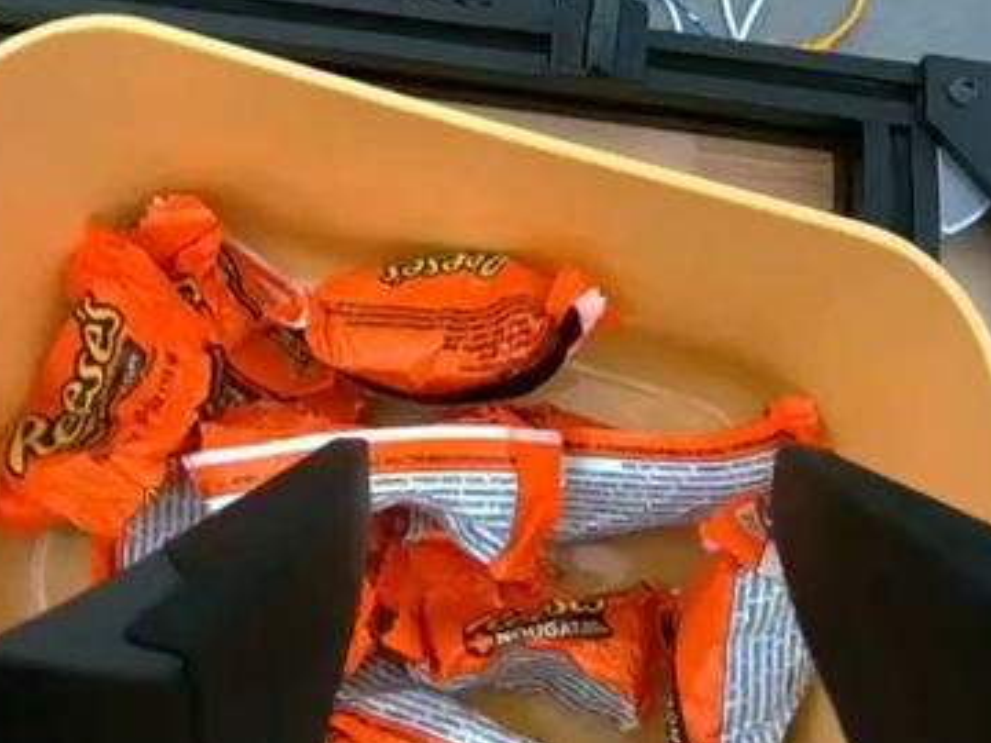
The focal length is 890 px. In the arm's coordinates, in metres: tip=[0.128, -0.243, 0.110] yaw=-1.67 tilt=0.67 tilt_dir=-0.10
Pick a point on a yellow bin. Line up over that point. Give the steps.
Yellow bin: at (116, 111)
Where the gripper would land: (545, 519)
Gap right in the image ≈ -0.088 m
Gap up in the image ≈ 0.080 m
Image right, in the arm's axes = (cos(yaw), sin(yaw)) = (cos(-1.67), sin(-1.67)) = (-0.099, -0.995)
Image up, in the arm's axes = (-sin(yaw), cos(yaw)) = (0.995, -0.099)
Move = gap right * image right + gap up * image up = -0.088 * (-0.099, -0.995) + 0.080 * (0.995, -0.099) = (0.088, 0.080) m
Target = tip + move = (0.128, -0.243) + (0.088, 0.080) = (0.216, -0.163) m
Length of the move = sqrt(0.088^2 + 0.080^2) = 0.119 m
Lined up before moving (within 0.02 m)? 0.119 >= 0.02, so no
